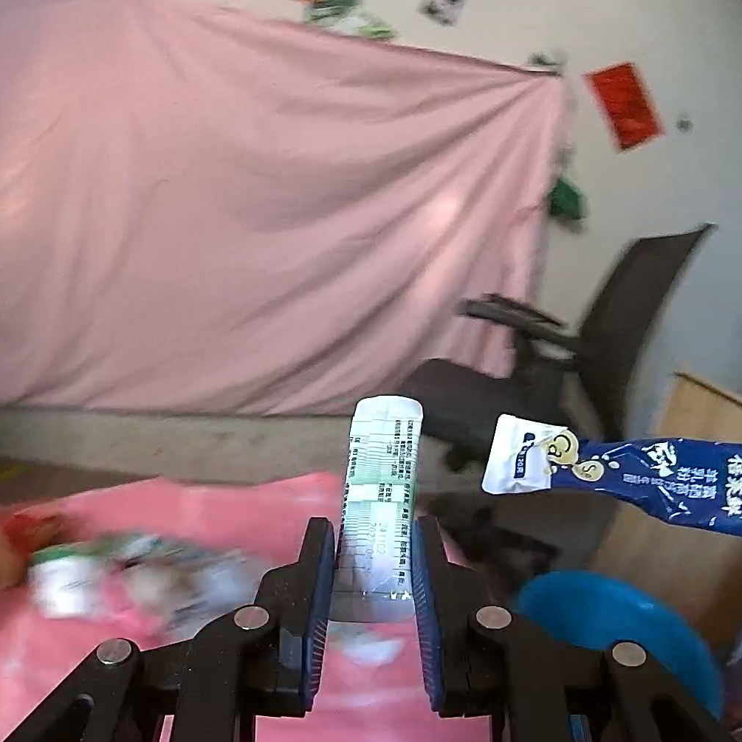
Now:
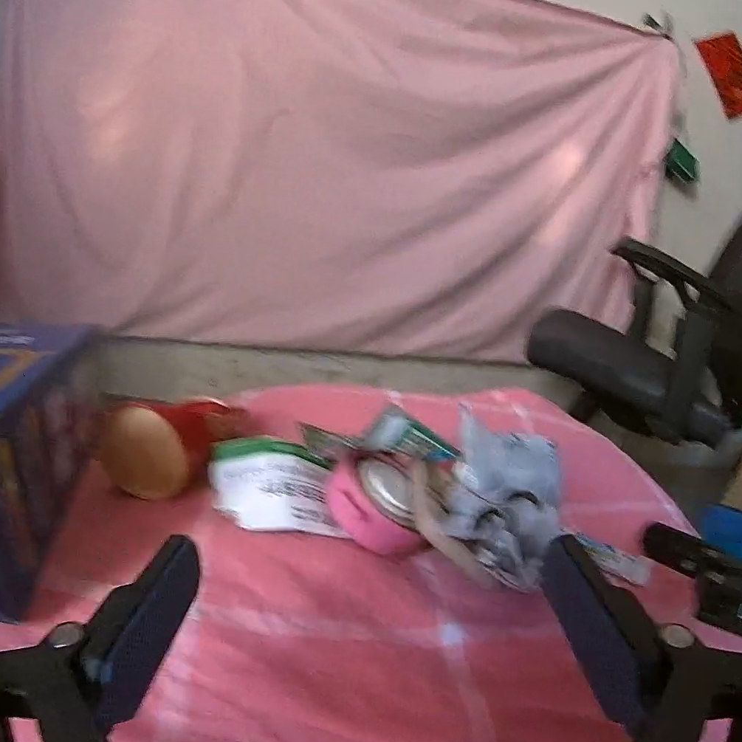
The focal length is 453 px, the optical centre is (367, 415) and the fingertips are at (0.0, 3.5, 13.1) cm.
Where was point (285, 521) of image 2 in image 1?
[74, 610]
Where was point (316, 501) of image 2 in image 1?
[101, 594]
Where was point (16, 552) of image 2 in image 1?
out of view
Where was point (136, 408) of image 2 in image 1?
out of view
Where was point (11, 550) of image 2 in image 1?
out of view
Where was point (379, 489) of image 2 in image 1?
[139, 587]
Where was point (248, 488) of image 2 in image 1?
[51, 587]
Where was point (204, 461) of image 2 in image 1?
[26, 566]
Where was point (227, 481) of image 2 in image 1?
[40, 580]
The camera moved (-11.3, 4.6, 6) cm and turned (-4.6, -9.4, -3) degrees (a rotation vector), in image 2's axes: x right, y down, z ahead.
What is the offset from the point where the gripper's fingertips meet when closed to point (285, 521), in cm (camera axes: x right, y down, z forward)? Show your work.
Same point in image 1: (74, 610)
Lens distortion: too large to triangulate
Depth by eye ≈ 19.9 cm
Right of the camera ≈ -3.7 cm
Down from the camera ≈ 4.8 cm
Offset = (right, down, depth) - fingertips = (-3.7, 4.8, 19.9) - (0.0, 3.5, 13.1) = (-3.7, 1.3, 6.8) cm
Would the fingertips close on that exact spot? no
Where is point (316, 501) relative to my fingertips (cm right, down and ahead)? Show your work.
Same point in image 1: (101, 594)
Lens distortion: too large to triangulate
Depth by eye ≈ 21.0 cm
Right of the camera = (x - centre x) * depth / focal length = (316 - 367) * 21.0 / 453 = -2.4 cm
Down from the camera = (y - centre y) * depth / focal length = (501 - 415) * 21.0 / 453 = 4.0 cm
Offset = (right, down, depth) - fingertips = (-2.4, 4.0, 21.0) - (0.0, 3.5, 13.1) = (-2.4, 0.5, 7.9) cm
Would the fingertips close on that exact spot? no
